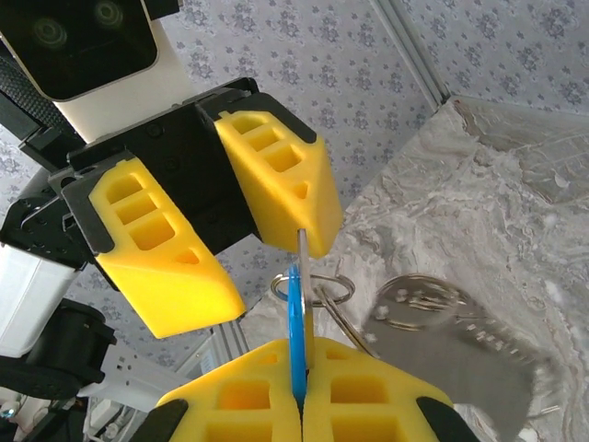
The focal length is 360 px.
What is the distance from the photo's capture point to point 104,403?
3.192ft

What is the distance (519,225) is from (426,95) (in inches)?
17.45

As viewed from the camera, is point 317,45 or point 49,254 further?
point 317,45

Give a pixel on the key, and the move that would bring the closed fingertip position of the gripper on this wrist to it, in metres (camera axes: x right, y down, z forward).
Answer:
(295,318), offset (-0.001, -0.018, -0.029)

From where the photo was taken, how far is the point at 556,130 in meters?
0.592

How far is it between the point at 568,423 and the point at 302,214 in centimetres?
46.1

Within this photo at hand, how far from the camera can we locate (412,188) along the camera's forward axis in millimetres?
732

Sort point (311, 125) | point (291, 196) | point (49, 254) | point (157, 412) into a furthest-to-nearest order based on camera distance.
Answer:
point (311, 125)
point (49, 254)
point (291, 196)
point (157, 412)

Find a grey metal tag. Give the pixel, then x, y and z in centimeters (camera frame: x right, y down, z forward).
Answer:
[453,357], at (21.9, 19.0, 49.7)

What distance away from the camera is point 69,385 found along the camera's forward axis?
38.5 cm

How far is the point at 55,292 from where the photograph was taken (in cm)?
29.9

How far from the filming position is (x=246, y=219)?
0.572 feet

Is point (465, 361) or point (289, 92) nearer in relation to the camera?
point (465, 361)

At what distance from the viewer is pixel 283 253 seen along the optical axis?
2.951 ft

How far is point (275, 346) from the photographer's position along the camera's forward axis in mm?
86

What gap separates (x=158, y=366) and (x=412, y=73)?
0.783 m

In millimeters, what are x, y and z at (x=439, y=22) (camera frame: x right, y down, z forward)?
(273, -378, 676)

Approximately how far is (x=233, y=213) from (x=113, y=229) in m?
0.075

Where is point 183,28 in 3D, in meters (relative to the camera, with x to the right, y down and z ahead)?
(-0.195, -0.337, 0.621)
